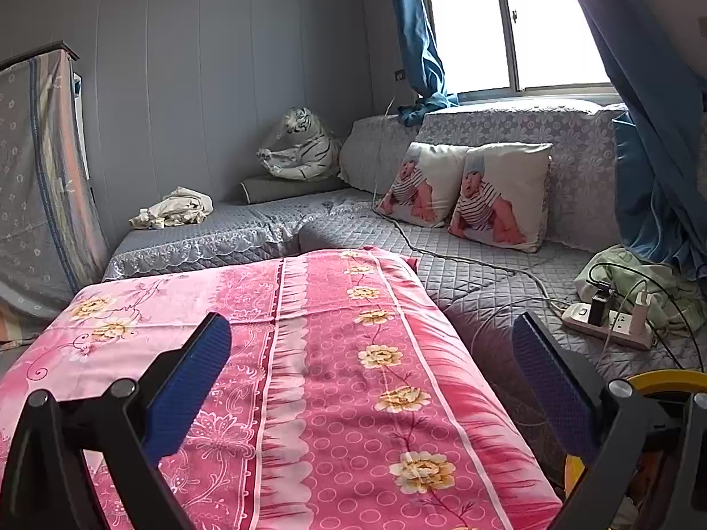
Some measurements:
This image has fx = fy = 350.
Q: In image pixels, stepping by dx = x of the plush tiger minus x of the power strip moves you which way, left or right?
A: Left
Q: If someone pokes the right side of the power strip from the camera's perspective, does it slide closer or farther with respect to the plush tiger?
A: Closer
